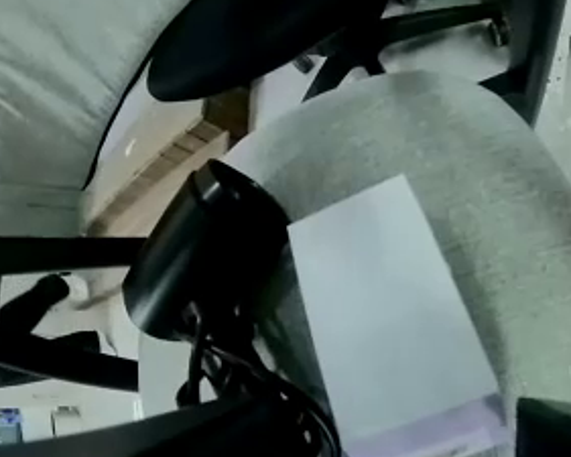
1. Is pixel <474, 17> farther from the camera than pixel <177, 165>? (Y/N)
N
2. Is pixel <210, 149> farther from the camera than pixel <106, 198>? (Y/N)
N
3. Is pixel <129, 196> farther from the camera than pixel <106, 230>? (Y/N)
N
